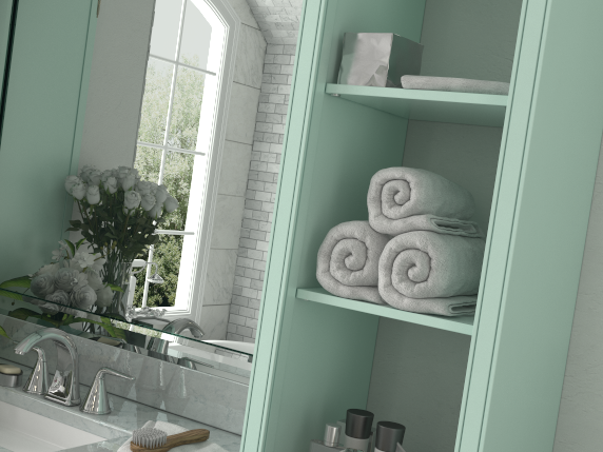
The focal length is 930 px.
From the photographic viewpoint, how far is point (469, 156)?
2121mm

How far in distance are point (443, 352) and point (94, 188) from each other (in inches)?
46.1

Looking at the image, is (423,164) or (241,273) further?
(241,273)

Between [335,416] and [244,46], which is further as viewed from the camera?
[244,46]

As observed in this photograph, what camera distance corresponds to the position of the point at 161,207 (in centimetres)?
258

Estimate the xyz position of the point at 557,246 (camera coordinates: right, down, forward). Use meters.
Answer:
(0.49, 0.04, 1.81)

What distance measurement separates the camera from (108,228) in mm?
2686

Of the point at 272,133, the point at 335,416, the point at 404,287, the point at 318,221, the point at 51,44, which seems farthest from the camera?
the point at 51,44

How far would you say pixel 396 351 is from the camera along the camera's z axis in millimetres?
2196

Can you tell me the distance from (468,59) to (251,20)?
623 mm

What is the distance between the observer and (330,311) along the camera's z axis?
2.02 metres

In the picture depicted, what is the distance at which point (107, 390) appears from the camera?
2.65 m

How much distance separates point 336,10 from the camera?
186 cm

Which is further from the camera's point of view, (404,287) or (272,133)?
(272,133)

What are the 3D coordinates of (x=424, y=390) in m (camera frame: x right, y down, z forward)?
(0.28, 0.38, 2.15)

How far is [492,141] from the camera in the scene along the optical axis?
2.09m

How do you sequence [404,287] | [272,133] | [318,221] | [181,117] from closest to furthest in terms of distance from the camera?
[404,287]
[318,221]
[272,133]
[181,117]

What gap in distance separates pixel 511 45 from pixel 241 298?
923 mm

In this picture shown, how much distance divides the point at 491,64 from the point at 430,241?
564 mm

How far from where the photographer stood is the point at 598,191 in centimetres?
197

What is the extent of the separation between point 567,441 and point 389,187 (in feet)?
2.25

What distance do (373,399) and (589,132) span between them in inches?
31.5

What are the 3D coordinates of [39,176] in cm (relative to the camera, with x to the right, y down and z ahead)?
(-80, -15, 284)
